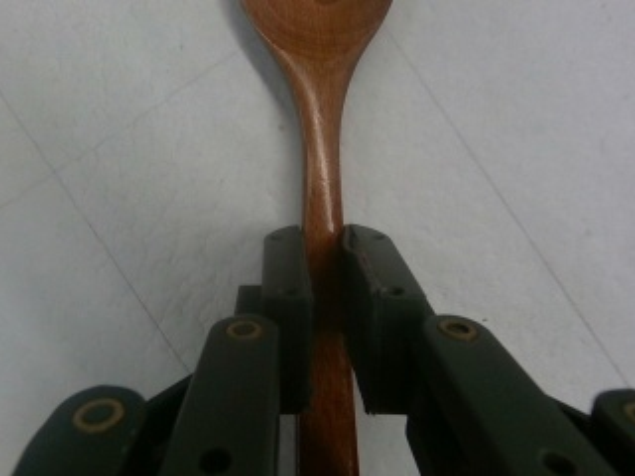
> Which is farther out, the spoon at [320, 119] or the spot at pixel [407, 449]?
the spot at pixel [407, 449]
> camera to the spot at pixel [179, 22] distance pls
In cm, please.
10.9 cm
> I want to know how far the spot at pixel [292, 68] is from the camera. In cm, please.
8.9 cm
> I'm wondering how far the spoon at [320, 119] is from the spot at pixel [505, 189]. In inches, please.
2.3 in
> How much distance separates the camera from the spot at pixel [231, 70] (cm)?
11.0 cm
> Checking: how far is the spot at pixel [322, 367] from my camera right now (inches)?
3.5 in
